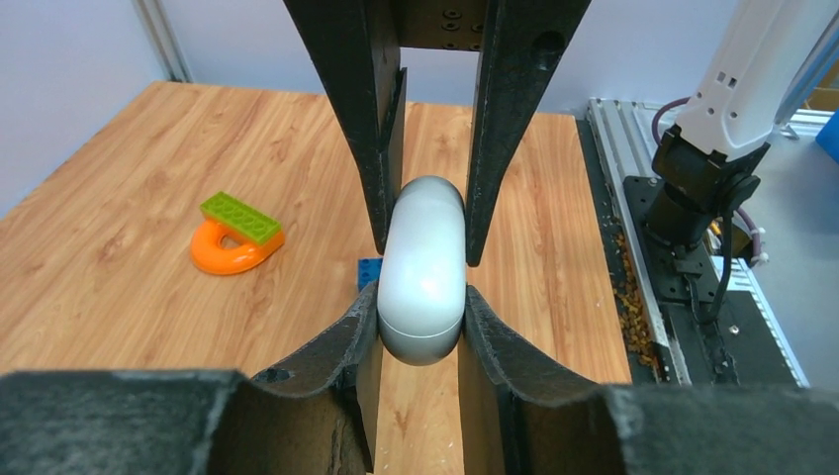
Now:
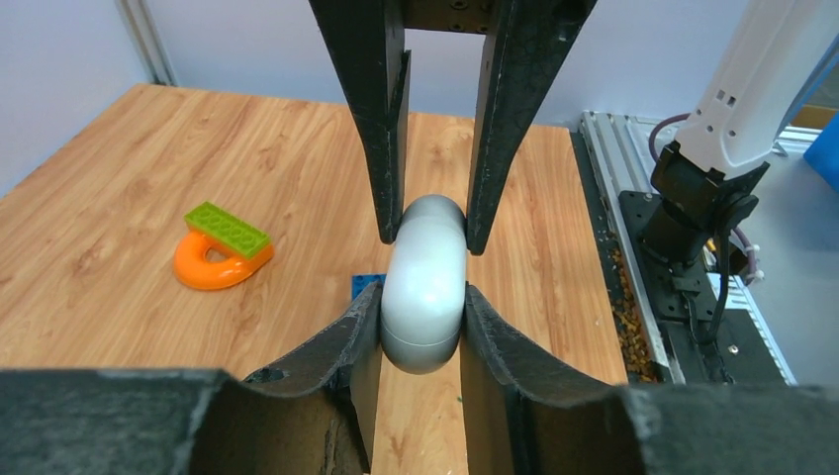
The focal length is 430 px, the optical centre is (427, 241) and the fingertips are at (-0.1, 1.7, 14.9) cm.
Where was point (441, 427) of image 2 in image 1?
[443, 402]
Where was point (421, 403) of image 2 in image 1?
[425, 380]
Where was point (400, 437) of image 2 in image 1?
[404, 412]
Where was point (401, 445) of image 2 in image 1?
[405, 419]
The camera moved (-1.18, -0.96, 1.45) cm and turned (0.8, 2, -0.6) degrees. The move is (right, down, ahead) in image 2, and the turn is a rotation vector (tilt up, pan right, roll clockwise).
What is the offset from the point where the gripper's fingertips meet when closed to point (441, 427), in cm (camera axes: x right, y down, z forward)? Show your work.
In image 1: (443, 402)
Lens distortion: small
Without the rotation = (443, 402) rotated by (-0.8, -2, 0.6) degrees = (426, 409)
Parallax in y = 409 - 427 = -18 px
Pixels from centre = 409 - 241 = 168 px
Depth = (focal length * move down - pixels from centre * move ahead) / parallax = (430 * (-0.96) - 168 * 1.45) / (-18) = (-412.8 - 243.6) / (-18) = -656.4 / (-18) = 36.5 cm
Right of the camera = (x - centre x) * depth / focal length = (441 - 427) * 36.5 / 430 = 1.2 cm
Down from the camera = (y - centre y) * depth / focal length = (427 - 241) * 36.5 / 430 = 15.8 cm
Offset = (right, down, depth) - fingertips = (1.2, 15.8, 36.5) - (-0.1, 1.7, 14.9) = (1.3, 14.1, 21.6) cm
Would closing now pinch that exact spot? no
